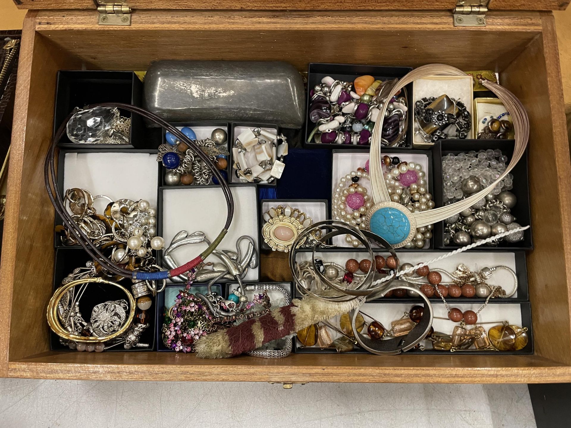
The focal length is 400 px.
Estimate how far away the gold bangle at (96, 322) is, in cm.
34.1
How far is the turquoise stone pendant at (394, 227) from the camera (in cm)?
35.1
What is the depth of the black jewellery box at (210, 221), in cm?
37.9
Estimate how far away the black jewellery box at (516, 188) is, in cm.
36.2
